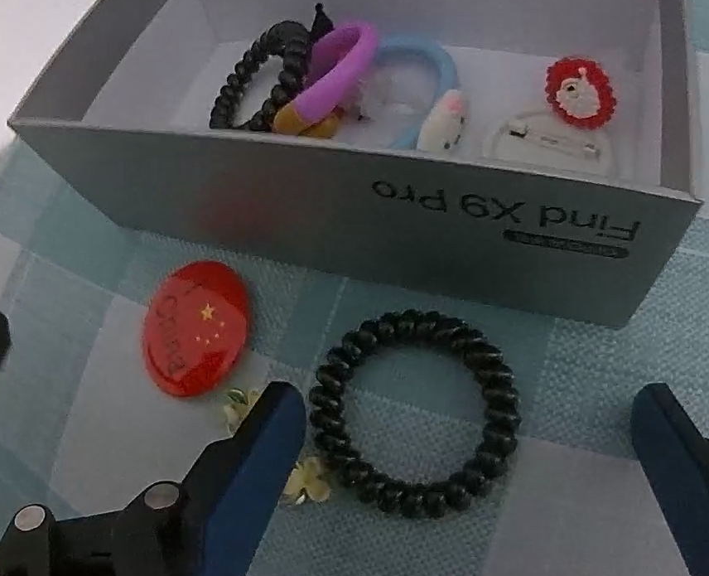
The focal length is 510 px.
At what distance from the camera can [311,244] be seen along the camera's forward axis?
0.131 meters

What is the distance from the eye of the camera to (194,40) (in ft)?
0.631

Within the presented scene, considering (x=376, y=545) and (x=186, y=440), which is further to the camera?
(x=186, y=440)

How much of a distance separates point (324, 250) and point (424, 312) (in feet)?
0.100

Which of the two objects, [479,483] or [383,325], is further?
[383,325]

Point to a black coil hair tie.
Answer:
(412, 323)

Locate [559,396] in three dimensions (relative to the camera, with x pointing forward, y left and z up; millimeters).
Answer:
(117, -49, -28)

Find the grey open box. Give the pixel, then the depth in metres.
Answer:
(374, 208), 0.099 metres

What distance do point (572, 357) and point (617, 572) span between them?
56mm

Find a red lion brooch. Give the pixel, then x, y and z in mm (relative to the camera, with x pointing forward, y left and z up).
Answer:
(581, 92), at (128, -63, 56)

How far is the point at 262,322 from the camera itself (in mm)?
149

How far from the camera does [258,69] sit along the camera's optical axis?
7.23 inches

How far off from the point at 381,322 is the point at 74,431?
11.6 cm

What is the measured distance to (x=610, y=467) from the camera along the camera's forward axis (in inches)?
4.18

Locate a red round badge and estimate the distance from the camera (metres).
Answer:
(198,336), 0.146 metres

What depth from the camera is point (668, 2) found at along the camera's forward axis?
94 millimetres

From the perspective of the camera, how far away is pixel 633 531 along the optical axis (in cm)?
9.8

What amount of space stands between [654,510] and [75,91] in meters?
0.212

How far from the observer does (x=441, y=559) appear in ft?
0.362

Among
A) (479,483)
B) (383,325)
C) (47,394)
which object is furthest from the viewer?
(47,394)

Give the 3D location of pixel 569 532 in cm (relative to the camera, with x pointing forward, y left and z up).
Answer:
(10.4, -4.8, -5.9)
